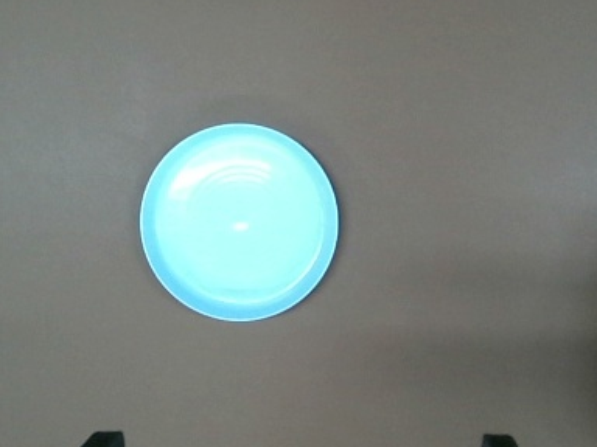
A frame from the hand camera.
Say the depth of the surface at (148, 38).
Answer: The surface at (148, 38) sits about 23.2 in away.
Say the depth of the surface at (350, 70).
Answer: The surface at (350, 70) sits about 22.8 in away.
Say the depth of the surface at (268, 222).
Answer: The surface at (268, 222) sits about 22.9 in away.
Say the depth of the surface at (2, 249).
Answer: The surface at (2, 249) sits about 23.7 in away.
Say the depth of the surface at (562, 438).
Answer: The surface at (562, 438) sits about 22.7 in away.
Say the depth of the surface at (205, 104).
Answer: The surface at (205, 104) sits about 23.2 in away.
